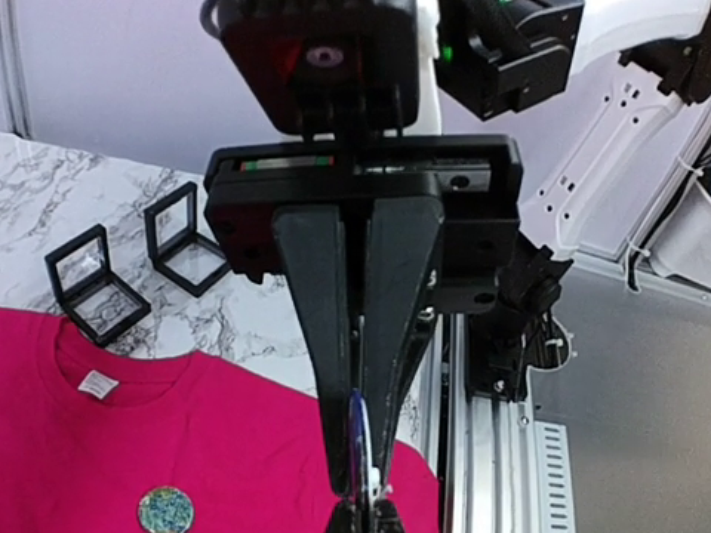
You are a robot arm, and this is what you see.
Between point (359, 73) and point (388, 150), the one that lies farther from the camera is point (388, 150).
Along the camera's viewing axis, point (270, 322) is 507 mm out.
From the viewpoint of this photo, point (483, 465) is 449 mm away.
